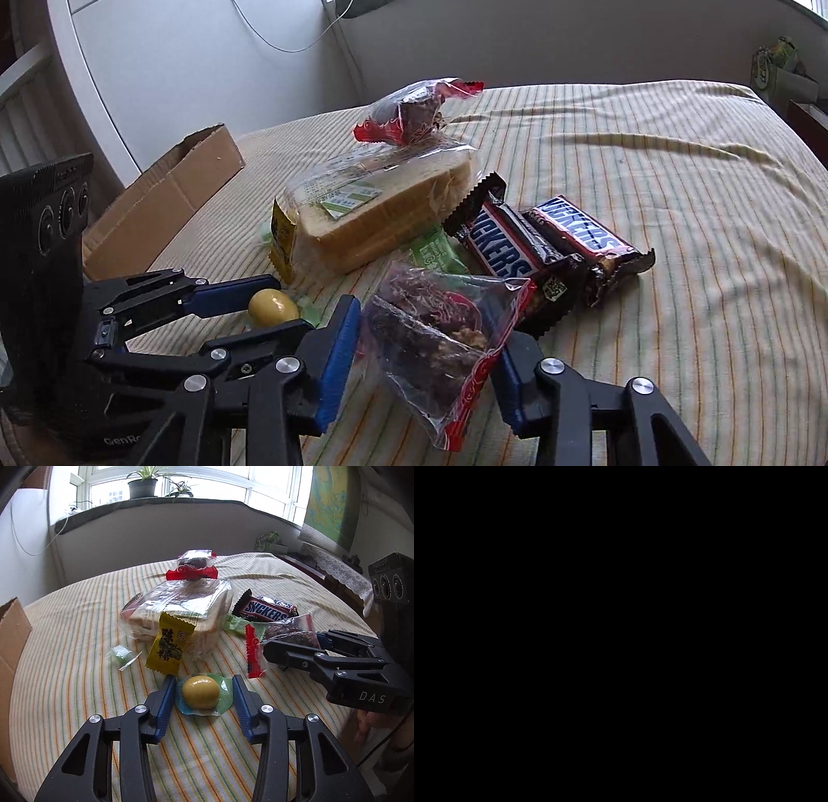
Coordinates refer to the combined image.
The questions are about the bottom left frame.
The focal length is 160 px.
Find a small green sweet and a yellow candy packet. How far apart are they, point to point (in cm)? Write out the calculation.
Small green sweet: at (121, 654), depth: about 12.3 cm
Yellow candy packet: at (168, 646), depth: about 11.9 cm
Difference in the image plane: about 4.4 cm
Depth difference = 12.3 - 11.9 = 0.4 cm
Total distance = sqrt(difference in the image plane^2 + depth difference^2) = sqrt(4.4^2 + 0.4^2) = 4.4 cm
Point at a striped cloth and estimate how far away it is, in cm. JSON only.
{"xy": [78, 646], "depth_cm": 13.7}
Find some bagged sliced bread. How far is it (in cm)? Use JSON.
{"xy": [181, 610], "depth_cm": 12.6}
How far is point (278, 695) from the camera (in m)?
0.12
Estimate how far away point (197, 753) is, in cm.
8.6
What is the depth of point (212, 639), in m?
0.14
